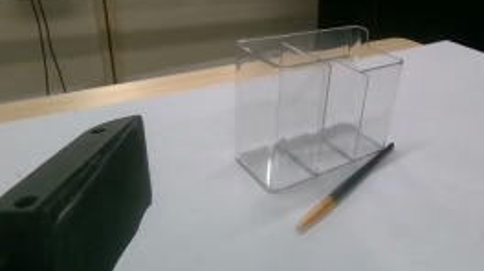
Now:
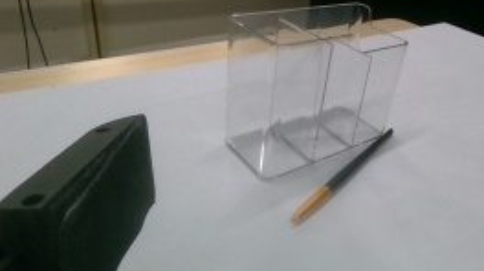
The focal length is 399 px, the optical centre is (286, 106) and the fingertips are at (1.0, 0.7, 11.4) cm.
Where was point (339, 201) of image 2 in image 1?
[342, 210]
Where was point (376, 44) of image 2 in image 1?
[374, 64]
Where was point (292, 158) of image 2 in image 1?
[297, 172]
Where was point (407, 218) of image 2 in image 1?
[407, 226]
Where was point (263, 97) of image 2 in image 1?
[268, 116]
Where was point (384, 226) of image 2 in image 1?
[384, 232]
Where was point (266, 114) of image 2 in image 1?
[272, 131]
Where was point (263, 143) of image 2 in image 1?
[269, 159]
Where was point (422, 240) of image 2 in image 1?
[421, 246]
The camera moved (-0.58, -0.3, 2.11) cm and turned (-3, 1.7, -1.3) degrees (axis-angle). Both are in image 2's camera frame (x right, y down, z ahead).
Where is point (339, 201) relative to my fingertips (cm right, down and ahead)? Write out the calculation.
In image 1: (342, 210)
Lens distortion: small
Without the rotation = (342, 210) rotated by (3, -1.7, 1.3) degrees = (327, 189)
Disparity in x = 327 - 339 = -12 px
Pixels from centre = 327 - 286 = 41 px
Depth = (focal length * move right - pixels from centre * move ahead) / disparity = (399 * (-0.58) - 41 * 2.11) / (-12) = (-231.42 - 86.51) / (-12) = -317.93 / (-12) = 26.5 cm
Right of the camera = (x - centre x) * depth / focal length = (339 - 286) * 26.5 / 399 = 3.5 cm
Down from the camera = (y - centre y) * depth / focal length = (201 - 106) * 26.5 / 399 = 6.3 cm
From the fingertips = (right, down, depth) - fingertips = (3.5, 6.3, 26.5) - (1.0, 0.7, 11.4) = (2.5, 5.6, 15.1) cm
Is that point where the fingertips would close? no
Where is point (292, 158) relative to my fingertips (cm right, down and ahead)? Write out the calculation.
In image 1: (297, 172)
Lens distortion: small
Without the rotation = (297, 172) rotated by (3, -1.7, 1.3) degrees = (284, 151)
Disparity in x = 284 - 292 = -8 px, too small to triangulate
Depth by eye ~ 28.2 cm
Right of the camera = (x - centre x) * depth / focal length = (292 - 286) * 28.2 / 399 = 0.4 cm
Down from the camera = (y - centre y) * depth / focal length = (158 - 106) * 28.2 / 399 = 3.7 cm
From the fingertips = (right, down, depth) - fingertips = (0.4, 3.7, 28.2) - (1.0, 0.7, 11.4) = (-0.6, 3.0, 16.8) cm
Is that point where the fingertips would close? no
